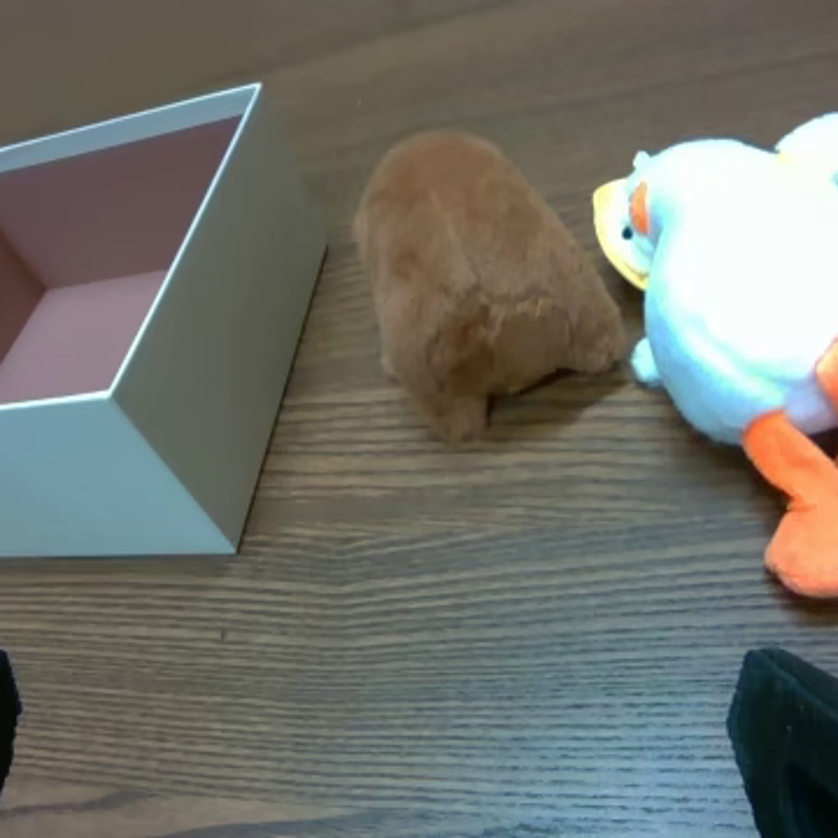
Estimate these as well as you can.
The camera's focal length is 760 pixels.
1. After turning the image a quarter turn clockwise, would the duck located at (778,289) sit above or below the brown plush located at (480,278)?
below
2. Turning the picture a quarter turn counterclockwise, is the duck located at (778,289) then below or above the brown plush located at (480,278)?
above
